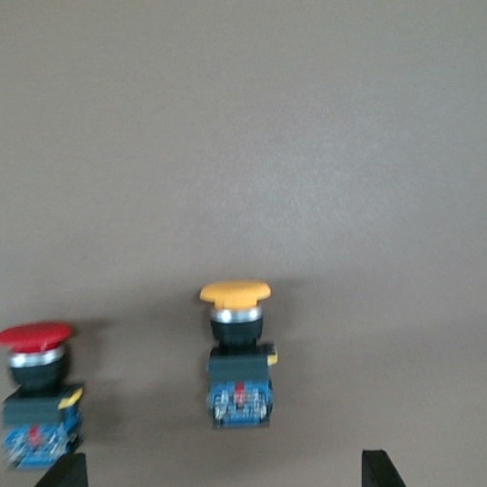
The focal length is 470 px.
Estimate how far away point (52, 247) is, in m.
0.275
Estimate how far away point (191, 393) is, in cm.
28.5
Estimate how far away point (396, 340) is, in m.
0.283
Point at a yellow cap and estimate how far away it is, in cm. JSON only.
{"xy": [237, 295], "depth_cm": 25.8}
